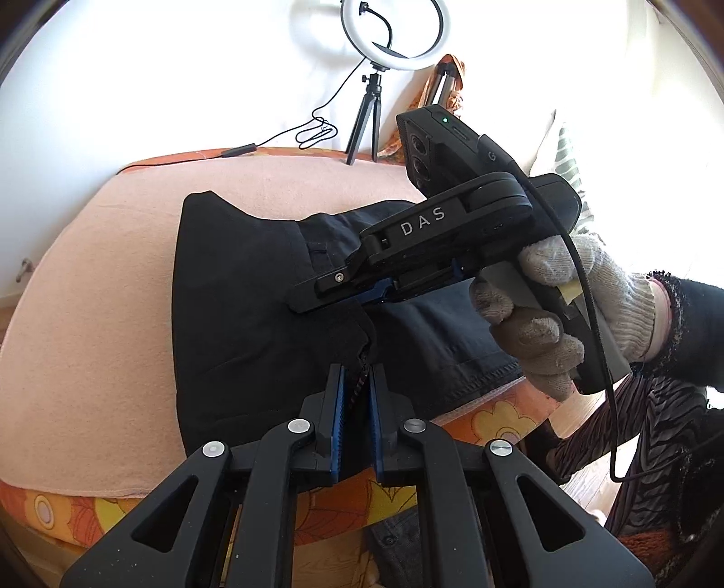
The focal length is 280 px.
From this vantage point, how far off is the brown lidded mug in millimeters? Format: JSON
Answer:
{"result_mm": null}
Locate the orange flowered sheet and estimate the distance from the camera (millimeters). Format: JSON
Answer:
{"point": [493, 416], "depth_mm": 178}
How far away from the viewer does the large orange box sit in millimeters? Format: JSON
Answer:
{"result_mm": null}
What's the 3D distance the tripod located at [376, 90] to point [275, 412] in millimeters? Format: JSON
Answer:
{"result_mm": 582}
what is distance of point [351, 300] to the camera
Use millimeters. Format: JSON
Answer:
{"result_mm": 201}
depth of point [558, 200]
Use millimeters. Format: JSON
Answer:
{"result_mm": 114}
